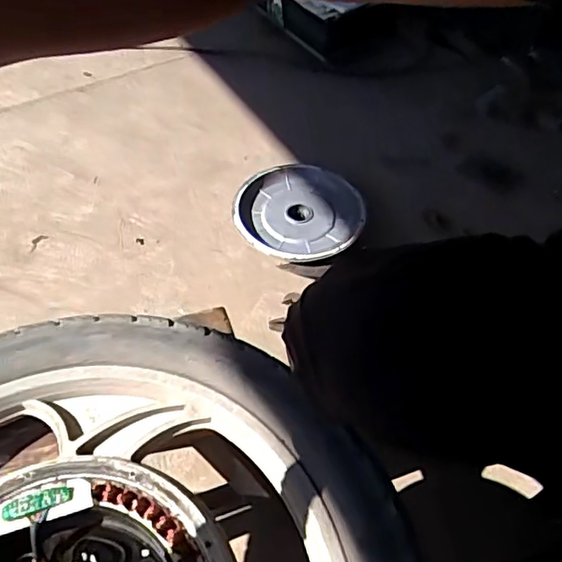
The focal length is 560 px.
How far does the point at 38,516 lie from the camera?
1.256 feet

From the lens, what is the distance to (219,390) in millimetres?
434

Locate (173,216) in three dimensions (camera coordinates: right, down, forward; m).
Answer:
(-0.189, -0.113, 0.979)

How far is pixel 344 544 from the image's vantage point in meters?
0.365

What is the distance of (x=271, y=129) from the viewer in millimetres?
1086

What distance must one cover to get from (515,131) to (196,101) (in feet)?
2.065

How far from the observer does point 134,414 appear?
0.430 metres

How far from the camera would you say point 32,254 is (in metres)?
0.916

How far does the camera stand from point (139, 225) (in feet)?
3.166

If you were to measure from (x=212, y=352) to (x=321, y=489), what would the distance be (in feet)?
0.438

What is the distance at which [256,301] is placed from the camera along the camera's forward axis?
2.890ft

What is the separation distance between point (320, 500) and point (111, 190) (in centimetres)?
78.0

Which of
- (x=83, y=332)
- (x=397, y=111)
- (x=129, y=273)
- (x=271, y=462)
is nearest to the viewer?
(x=271, y=462)

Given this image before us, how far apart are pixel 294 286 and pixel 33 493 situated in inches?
21.86

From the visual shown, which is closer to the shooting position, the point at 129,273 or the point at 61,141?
the point at 129,273

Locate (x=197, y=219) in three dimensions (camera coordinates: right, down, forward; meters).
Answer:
(-0.145, -0.107, 0.973)

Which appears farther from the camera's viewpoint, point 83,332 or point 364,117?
point 364,117

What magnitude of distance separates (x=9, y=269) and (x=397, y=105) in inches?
31.16

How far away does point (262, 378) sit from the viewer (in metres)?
0.435

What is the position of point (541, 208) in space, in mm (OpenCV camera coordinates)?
(452, -127, 965)

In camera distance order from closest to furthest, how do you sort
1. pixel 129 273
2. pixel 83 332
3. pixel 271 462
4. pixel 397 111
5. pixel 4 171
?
pixel 271 462, pixel 83 332, pixel 129 273, pixel 4 171, pixel 397 111

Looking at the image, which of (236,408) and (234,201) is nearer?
(236,408)

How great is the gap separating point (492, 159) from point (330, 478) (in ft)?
2.756
